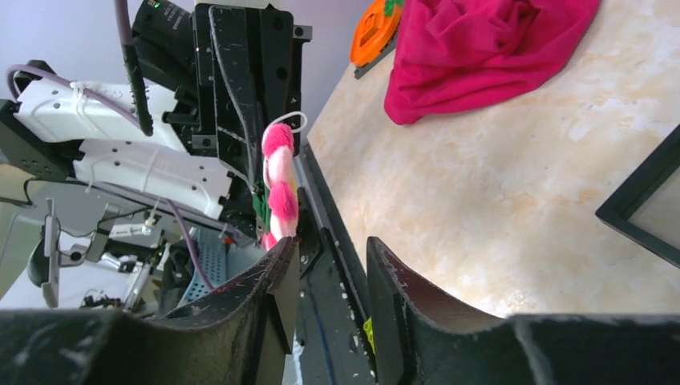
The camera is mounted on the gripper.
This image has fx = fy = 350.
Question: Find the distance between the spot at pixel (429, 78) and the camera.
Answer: 0.395 m

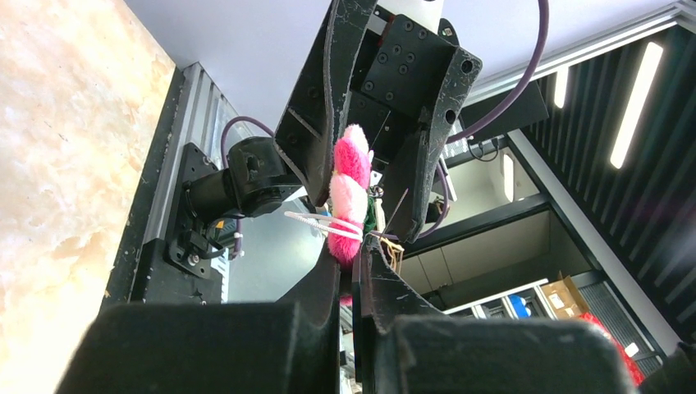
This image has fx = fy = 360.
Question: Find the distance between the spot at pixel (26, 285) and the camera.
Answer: 0.250 m

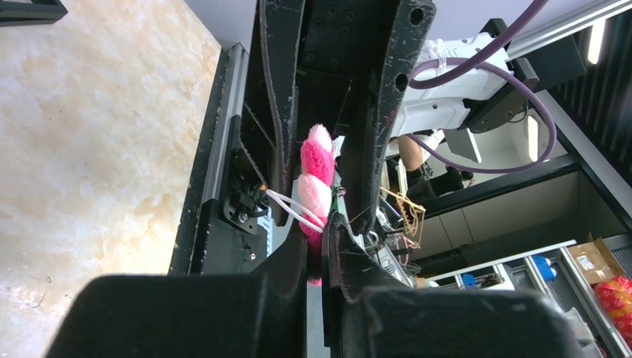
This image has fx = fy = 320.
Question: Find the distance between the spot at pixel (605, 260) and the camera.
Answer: 3.237 m

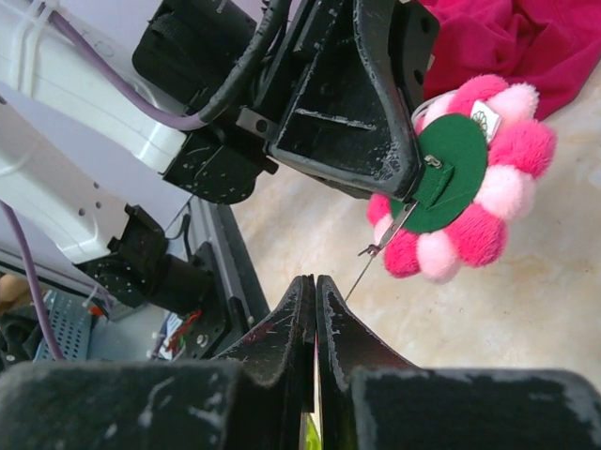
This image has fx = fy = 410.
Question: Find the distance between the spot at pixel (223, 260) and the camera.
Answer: 0.533 m

